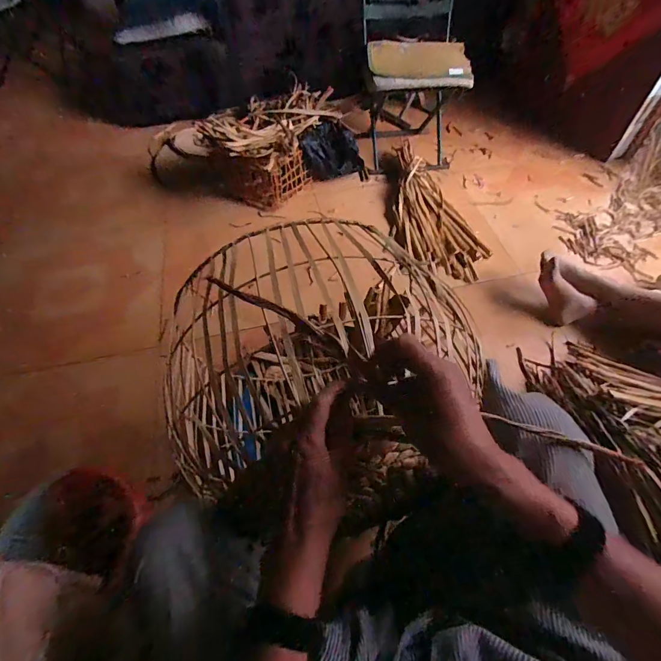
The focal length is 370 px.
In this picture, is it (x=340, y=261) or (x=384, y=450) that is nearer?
(x=384, y=450)

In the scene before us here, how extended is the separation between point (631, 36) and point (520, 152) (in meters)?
0.489

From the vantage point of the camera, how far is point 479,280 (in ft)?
3.917

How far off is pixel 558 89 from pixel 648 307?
46.65 inches

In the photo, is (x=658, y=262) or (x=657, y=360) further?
(x=658, y=262)

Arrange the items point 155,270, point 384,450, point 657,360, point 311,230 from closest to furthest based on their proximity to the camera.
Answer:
1. point 384,450
2. point 311,230
3. point 657,360
4. point 155,270

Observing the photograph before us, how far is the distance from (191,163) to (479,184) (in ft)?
4.100

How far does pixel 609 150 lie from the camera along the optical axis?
5.178 ft

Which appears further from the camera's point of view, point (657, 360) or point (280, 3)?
point (280, 3)

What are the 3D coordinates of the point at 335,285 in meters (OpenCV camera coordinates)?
(0.006, -0.057, 0.463)

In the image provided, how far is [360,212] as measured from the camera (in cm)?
143.6

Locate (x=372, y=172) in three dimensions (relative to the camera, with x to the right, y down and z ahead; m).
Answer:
(0.171, -0.640, 1.486)

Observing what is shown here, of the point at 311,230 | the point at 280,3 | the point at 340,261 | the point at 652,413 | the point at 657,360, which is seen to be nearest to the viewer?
the point at 340,261

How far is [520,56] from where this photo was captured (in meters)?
1.660

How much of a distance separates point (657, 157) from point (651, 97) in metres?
0.220

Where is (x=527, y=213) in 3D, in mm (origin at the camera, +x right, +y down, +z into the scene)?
(741, -441, 1381)

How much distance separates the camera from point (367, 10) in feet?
5.104

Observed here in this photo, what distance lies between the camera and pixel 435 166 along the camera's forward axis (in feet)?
5.022

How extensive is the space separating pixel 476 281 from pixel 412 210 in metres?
0.358

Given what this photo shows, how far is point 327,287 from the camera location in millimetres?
461

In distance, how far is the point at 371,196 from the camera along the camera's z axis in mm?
1461

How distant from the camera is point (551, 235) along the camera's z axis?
1.307 m

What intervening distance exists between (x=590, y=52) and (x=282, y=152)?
1.332 meters
